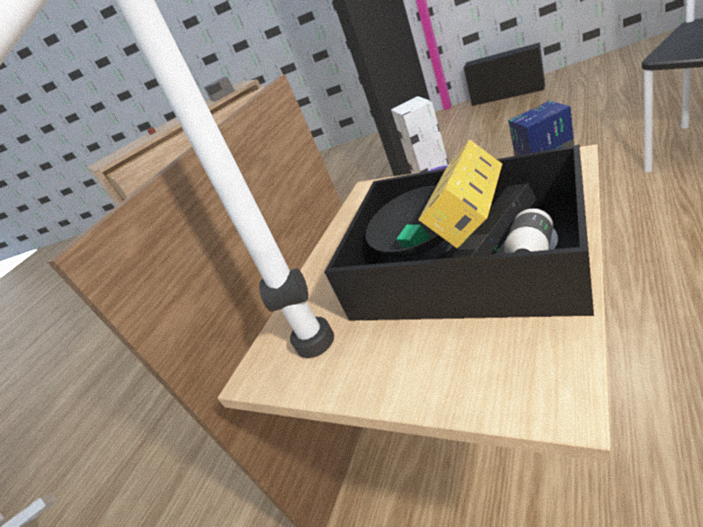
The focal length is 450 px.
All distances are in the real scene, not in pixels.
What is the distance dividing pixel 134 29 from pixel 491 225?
0.600 m

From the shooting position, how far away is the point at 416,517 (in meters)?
1.163

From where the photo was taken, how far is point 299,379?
0.768 metres

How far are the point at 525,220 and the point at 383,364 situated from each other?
0.325m

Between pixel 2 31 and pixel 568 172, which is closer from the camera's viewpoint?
pixel 2 31

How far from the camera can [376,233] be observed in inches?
35.15

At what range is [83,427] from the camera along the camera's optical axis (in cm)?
194.2

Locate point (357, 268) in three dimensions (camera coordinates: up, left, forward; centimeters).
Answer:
(-0.8, -0.9, 74.6)

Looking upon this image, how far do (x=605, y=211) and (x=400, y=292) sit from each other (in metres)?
1.445

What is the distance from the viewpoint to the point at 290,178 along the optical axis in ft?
3.829

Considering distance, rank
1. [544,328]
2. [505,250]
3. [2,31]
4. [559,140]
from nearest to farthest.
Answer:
1. [2,31]
2. [544,328]
3. [505,250]
4. [559,140]

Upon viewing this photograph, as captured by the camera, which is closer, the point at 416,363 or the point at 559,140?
the point at 416,363

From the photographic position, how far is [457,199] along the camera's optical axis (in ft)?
2.141

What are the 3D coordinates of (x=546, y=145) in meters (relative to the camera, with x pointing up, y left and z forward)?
(0.229, -0.377, 0.881)

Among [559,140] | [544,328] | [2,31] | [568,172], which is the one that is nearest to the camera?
[2,31]

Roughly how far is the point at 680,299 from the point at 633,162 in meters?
0.862

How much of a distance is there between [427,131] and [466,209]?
1.450ft

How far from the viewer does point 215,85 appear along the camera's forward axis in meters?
2.157

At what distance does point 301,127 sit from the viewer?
1.223 meters

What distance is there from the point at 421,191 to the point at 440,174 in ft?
0.174

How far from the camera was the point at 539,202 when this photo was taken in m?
0.882

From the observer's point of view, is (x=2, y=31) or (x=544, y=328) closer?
(x=2, y=31)

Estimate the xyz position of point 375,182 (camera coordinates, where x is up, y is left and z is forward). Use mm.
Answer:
(174, -52, 974)
